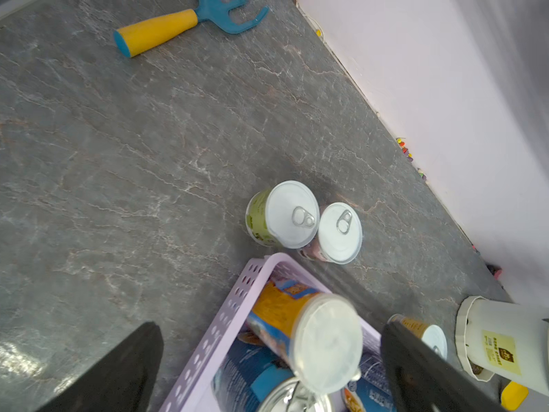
Q1. Pick the nearer of the spot at (x=505, y=222) and the spot at (x=479, y=256).
A1. the spot at (x=505, y=222)

Q2. distance camera the spot at (x=75, y=178)
Roughly is fine.
A2. 9 in

Q3. Of the spot at (x=276, y=166) and the spot at (x=538, y=345), which is a longer way from the camera?
A3. the spot at (x=538, y=345)

